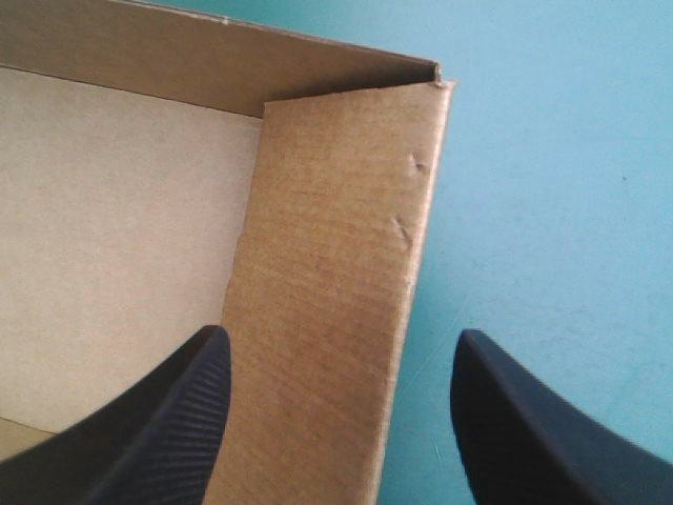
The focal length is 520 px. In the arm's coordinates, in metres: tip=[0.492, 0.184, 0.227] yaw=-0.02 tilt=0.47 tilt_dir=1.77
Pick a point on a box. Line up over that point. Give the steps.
Box: at (192, 157)
Going straight down, the gripper lands at: (352, 343)
Offset right in the picture ~ -0.089 m
Offset up in the picture ~ 0.080 m
Picture right, in the arm's axes = (cos(yaw), sin(yaw)) = (cos(-0.02), sin(-0.02)) = (1.000, -0.020)
Picture up, in the arm's axes = (-sin(yaw), cos(yaw)) = (0.020, 1.000)
Move = offset right * picture right + offset up * picture up = -0.089 * (1.000, -0.020) + 0.080 * (0.020, 1.000) = (-0.087, 0.082) m
Target = tip + move = (0.492, 0.184) + (-0.087, 0.082) = (0.405, 0.266) m
Length of the move = sqrt((-0.087)**2 + 0.082**2) = 0.120 m
Lined up before the move (within 0.02 m)? 0.120 >= 0.02, so no
